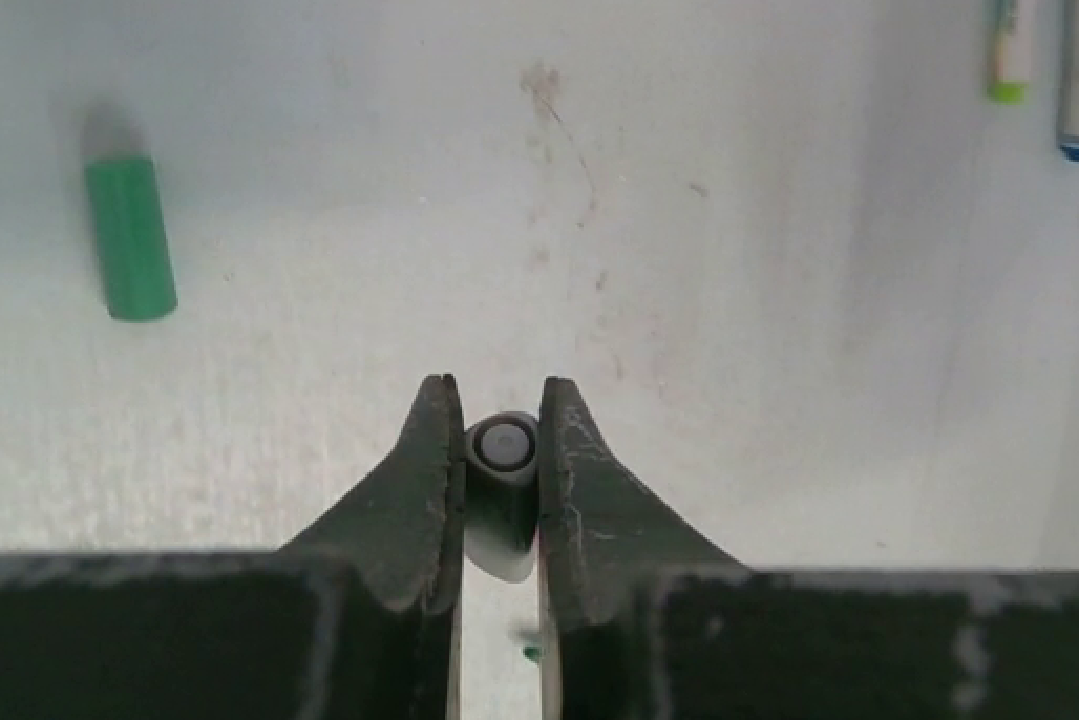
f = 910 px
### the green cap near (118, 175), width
approx. 1.2 cm

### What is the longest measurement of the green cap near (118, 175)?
approx. 3.1 cm

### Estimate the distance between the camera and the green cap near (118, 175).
approx. 16.6 cm

